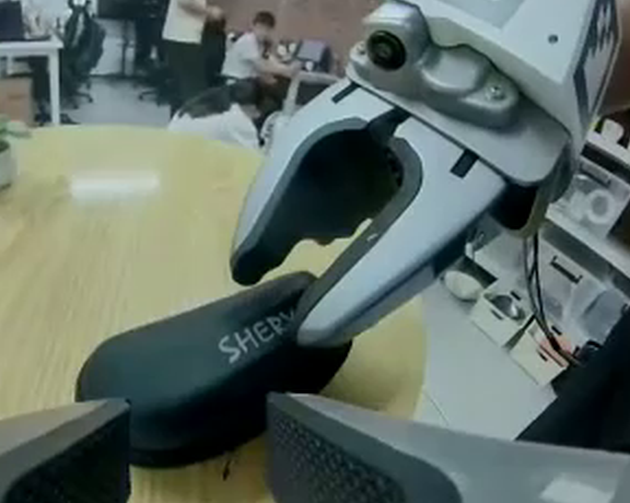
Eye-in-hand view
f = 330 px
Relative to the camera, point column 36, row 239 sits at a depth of 22.1 cm.
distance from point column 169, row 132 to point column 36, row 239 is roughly 37.6 cm
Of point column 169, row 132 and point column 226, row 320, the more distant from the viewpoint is point column 169, row 132.
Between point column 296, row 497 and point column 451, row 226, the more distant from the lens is point column 451, row 226.
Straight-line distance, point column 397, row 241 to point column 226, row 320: 8.2 cm.
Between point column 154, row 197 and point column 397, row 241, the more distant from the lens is point column 154, row 197.
